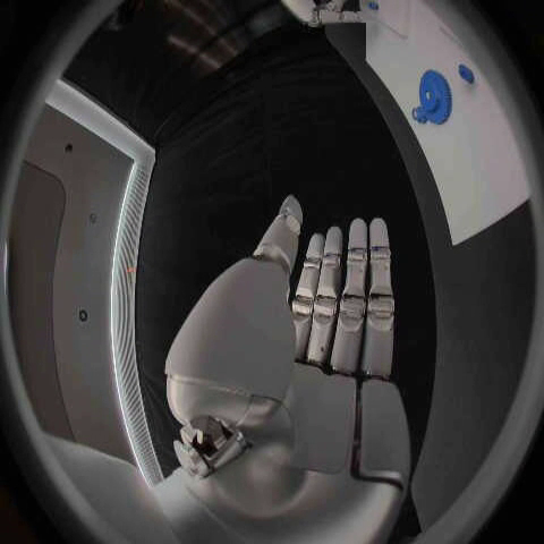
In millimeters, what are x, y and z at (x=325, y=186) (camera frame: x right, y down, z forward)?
(228, -300, 608)

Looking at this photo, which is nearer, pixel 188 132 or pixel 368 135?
pixel 368 135

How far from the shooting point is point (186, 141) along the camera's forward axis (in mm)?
1035

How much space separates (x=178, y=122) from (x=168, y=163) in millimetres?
361

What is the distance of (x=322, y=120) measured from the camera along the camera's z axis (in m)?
0.646

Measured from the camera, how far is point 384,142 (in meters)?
0.505

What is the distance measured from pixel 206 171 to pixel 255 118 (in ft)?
1.380

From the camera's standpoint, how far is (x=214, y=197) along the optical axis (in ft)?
2.679

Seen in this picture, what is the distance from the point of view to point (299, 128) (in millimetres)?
686

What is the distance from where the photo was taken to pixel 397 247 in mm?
445

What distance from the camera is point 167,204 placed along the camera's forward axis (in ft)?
3.279

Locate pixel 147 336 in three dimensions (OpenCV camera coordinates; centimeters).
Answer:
(-98.3, 39.9, 93.2)

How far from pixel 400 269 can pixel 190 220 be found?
1.084m

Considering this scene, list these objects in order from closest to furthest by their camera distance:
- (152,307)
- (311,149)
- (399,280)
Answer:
(399,280), (311,149), (152,307)

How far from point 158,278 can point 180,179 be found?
24.29 inches

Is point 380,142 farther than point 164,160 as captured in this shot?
No

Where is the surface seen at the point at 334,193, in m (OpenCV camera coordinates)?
(0.260, -0.269, 0.591)

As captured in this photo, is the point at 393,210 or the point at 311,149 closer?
the point at 393,210

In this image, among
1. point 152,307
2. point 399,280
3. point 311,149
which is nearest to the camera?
point 399,280

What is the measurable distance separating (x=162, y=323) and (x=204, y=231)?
1.957 feet

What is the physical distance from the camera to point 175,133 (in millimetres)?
1122

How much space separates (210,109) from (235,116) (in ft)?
1.271

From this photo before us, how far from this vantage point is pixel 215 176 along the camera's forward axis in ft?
2.751
